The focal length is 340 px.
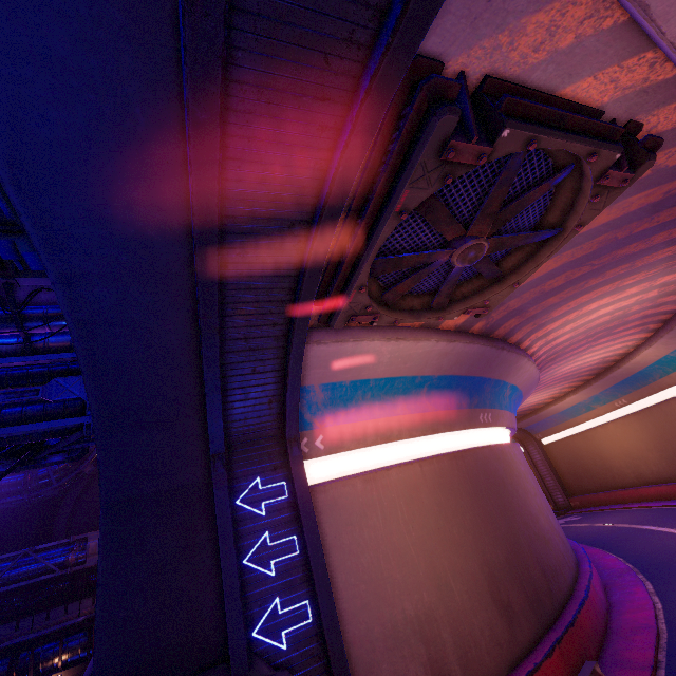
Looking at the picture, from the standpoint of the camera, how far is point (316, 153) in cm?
531

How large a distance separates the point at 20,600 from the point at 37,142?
3355cm

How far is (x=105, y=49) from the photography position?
3975mm

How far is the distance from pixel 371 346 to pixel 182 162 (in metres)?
7.00

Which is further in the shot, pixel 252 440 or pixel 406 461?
pixel 406 461

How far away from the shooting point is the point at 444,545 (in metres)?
11.3

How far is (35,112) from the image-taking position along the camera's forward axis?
4363 mm

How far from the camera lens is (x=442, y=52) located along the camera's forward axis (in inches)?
192

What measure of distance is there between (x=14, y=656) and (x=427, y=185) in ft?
117

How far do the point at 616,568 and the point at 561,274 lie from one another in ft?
59.6

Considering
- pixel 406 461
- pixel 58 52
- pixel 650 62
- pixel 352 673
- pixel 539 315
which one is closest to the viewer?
pixel 58 52

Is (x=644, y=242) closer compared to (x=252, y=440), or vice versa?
(x=252, y=440)

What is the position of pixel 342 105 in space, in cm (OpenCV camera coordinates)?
(7, -324, 470)

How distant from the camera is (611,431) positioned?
35.4 m

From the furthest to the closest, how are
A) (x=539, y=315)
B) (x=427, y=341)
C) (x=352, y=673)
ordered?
(x=539, y=315) → (x=427, y=341) → (x=352, y=673)

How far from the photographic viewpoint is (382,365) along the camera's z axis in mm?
11383

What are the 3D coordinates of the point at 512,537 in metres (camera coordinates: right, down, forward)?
(6.89, 7.85, 13.33)

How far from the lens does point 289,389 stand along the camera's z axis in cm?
948

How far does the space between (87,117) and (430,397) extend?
41.3ft

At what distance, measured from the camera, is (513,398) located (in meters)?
20.5

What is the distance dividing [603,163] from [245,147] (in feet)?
21.3

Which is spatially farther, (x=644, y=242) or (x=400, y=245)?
(x=644, y=242)

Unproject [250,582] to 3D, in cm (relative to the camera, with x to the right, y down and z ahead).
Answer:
(-214, 599, 828)
